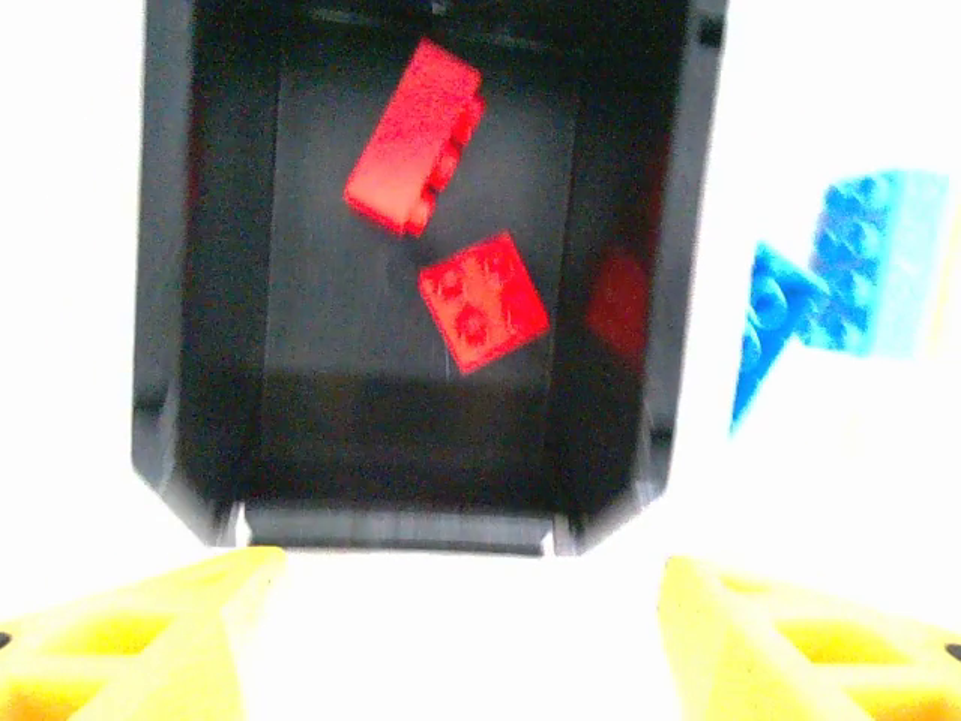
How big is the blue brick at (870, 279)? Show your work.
Physical size ≈ 6.0 cm
Edge pixels: (858, 355), (888, 171)
Apparent size = √((888 − 858)² + (355 − 171)²) = 186 px
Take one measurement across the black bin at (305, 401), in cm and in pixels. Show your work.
Physical size ≈ 11.7 cm
Edge pixels: (139, 262), (688, 279)
Apparent size = √((688 − 139)² + (279 − 262)²) = 549 px
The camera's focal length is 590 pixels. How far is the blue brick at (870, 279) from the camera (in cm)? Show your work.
Distance from the camera = focal length × physical size / apparent size = 590 × 6.0 / 186 = 19.0 cm
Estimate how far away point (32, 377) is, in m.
0.19
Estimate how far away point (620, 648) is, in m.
0.23
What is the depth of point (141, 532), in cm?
20.4
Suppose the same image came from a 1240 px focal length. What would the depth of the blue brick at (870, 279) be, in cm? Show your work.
Distance from the camera = focal length × physical size / apparent size = 1240 × 6.0 / 186 = 40.0 cm
